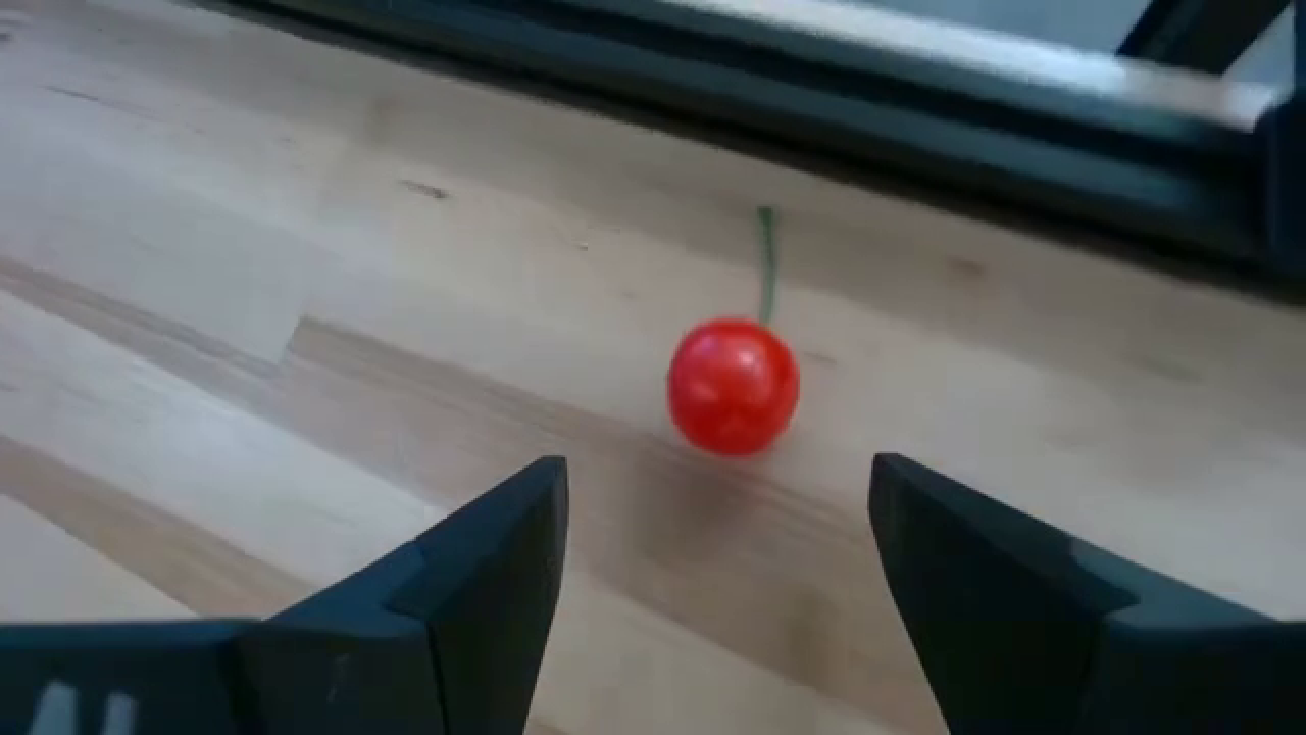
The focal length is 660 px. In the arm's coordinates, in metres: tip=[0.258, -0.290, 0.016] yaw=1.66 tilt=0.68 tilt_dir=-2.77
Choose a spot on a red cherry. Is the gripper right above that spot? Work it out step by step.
Red cherry: at (733, 384)
Where the gripper would land: (743, 498)
Offset right in the image ≈ 0.001 m
Offset up in the image ≈ 0.018 m
Image right, in the arm's axes = (cos(yaw), sin(yaw)) = (cos(1.66), sin(1.66)) = (-0.089, 0.996)
Image up, in the arm's axes = (-sin(yaw), cos(yaw)) = (-0.996, -0.089)
Move = offset right × image right + offset up × image up = 0.001 × (-0.089, 0.996) + 0.018 × (-0.996, -0.089) = (-0.018, -0.001) m
Target = tip + move = (0.258, -0.290) + (-0.018, -0.001) = (0.240, -0.291) m
Length of the move = √((-0.018)² + (-0.001)²) = 0.018 m
Lined up (within 0.02 m)? 0.018 < 0.02, so yes
